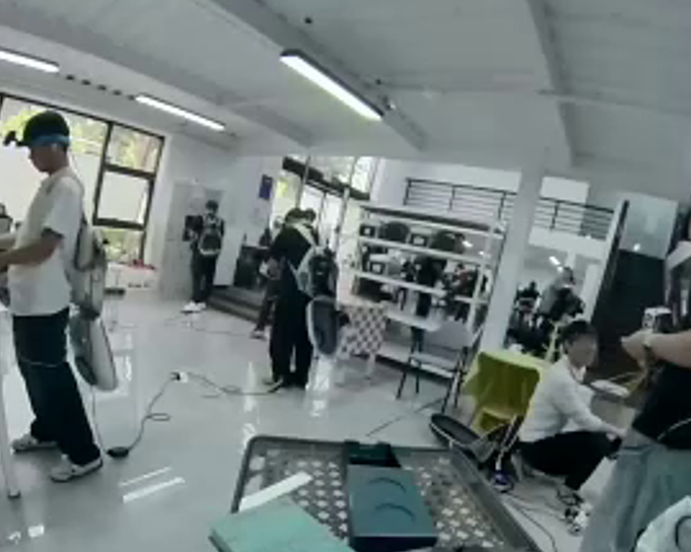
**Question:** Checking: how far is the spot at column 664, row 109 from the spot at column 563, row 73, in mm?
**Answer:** 794 millimeters.

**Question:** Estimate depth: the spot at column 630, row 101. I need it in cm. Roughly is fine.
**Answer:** 248 centimeters.

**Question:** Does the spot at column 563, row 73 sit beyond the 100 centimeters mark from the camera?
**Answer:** Yes.

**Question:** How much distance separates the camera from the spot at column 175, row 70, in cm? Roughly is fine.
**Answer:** 433 centimeters.

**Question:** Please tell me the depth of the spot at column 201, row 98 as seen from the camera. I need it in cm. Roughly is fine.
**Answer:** 469 centimeters.

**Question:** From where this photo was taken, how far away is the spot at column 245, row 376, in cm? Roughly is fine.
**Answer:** 340 centimeters.

